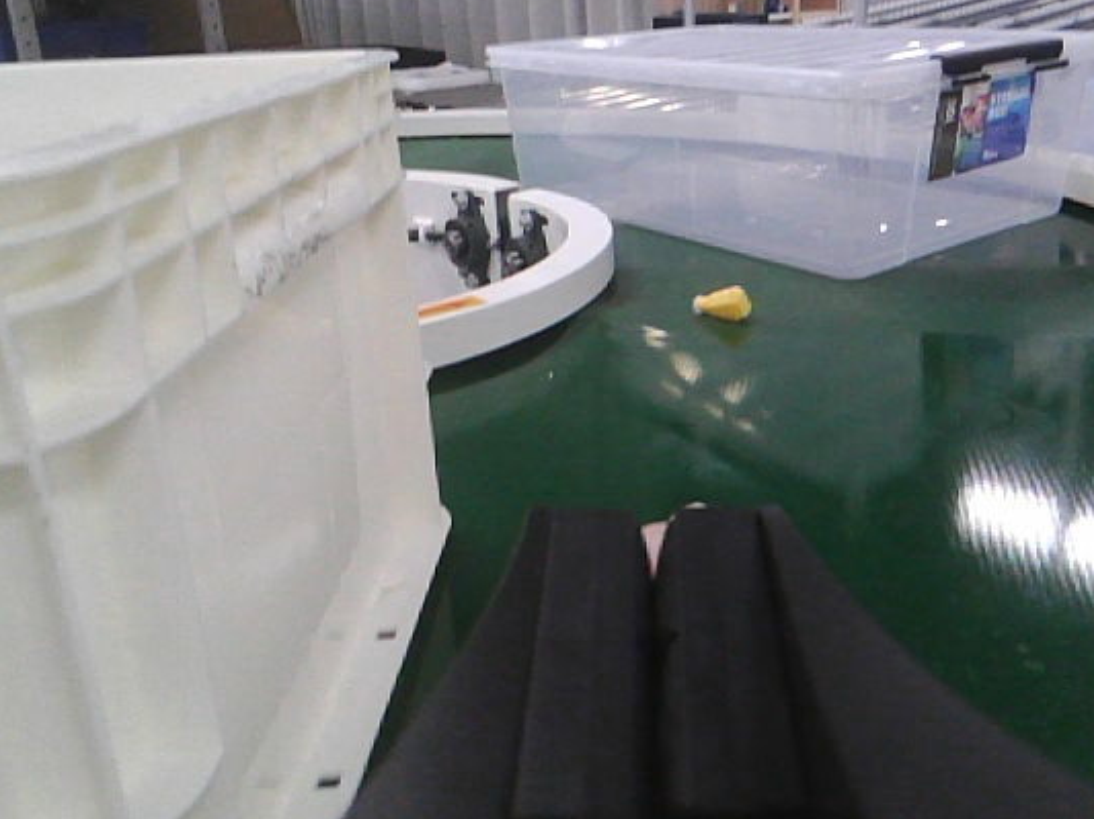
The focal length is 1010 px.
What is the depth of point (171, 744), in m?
0.225
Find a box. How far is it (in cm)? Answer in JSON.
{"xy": [787, 144], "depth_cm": 83.9}
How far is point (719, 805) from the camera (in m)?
0.075
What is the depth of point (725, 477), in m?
0.530
